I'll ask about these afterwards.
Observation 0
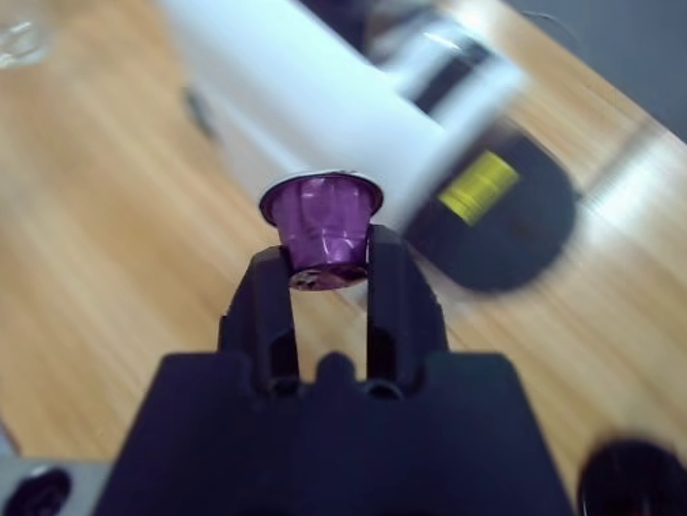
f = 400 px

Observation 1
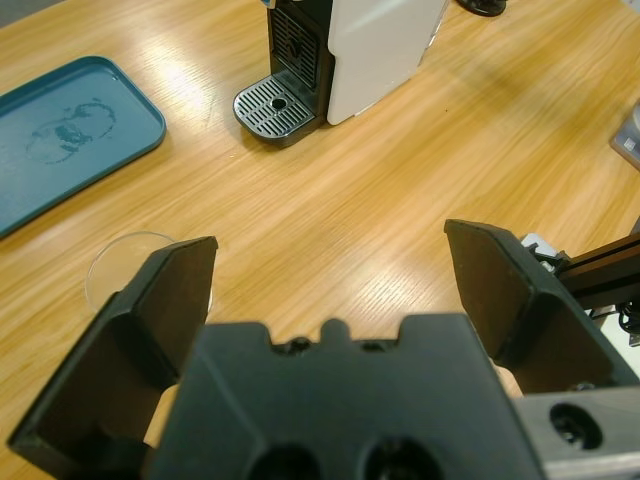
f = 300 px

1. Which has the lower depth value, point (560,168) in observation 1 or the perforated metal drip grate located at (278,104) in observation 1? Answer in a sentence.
Pretty sure it's the perforated metal drip grate located at (278,104) in observation 1.
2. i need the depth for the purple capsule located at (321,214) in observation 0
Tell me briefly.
Estimated at 0.110m.
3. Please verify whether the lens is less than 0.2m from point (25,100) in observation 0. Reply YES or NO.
NO
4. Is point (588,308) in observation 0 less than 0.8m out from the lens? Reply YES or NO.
YES
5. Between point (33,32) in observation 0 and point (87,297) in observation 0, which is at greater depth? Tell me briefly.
Looks like point (33,32) in observation 0.
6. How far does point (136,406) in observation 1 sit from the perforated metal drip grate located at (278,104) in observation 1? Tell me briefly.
Best guess: 0.366m.
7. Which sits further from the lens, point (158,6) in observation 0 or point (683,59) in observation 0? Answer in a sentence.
That's point (683,59) in observation 0.
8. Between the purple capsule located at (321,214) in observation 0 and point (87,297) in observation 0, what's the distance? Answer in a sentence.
That's roughly 0.320m.
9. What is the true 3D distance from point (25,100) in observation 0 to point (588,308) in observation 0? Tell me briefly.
Roughly 0.596m.
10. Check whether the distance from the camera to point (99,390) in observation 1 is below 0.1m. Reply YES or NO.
YES
